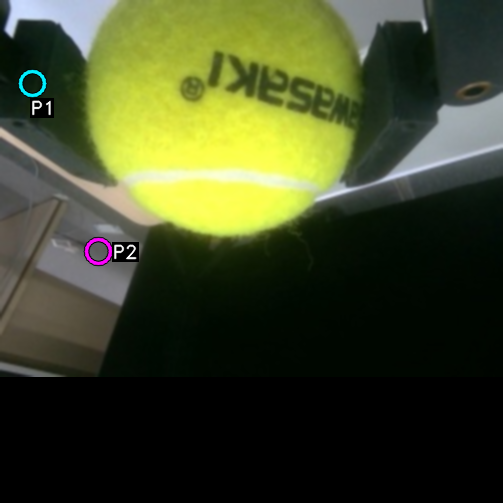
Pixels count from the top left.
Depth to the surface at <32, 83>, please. About 0.07 metres
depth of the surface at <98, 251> About 2.05 metres
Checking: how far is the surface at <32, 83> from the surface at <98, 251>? About 2.20 metres
